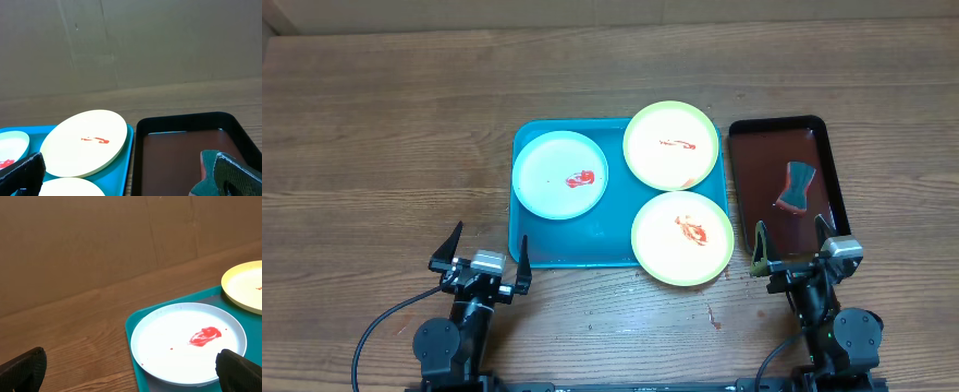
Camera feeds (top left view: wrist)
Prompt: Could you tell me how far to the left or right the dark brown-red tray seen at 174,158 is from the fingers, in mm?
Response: 81 to the right

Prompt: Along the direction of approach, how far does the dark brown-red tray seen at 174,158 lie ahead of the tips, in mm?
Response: 171

